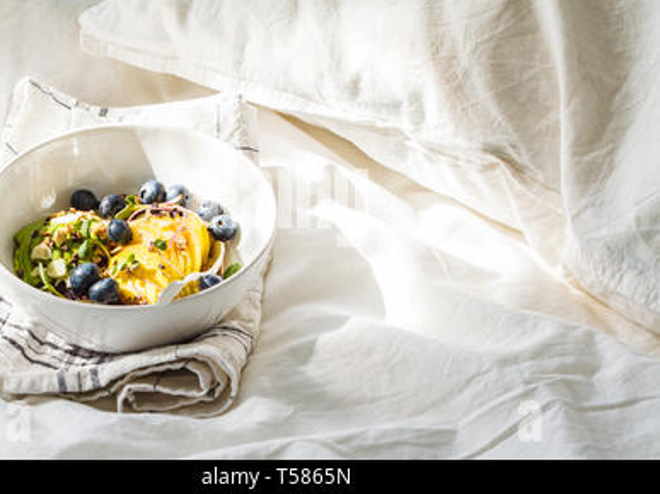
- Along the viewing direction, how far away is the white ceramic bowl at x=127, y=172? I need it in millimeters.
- 719 mm.
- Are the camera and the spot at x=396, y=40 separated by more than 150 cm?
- No.
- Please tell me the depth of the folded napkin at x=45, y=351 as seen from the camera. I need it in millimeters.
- 642 mm.
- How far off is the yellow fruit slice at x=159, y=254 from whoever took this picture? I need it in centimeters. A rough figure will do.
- 65 cm.
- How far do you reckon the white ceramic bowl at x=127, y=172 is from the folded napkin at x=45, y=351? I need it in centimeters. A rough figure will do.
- 13 cm.
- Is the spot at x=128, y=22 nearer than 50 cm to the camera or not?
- No.
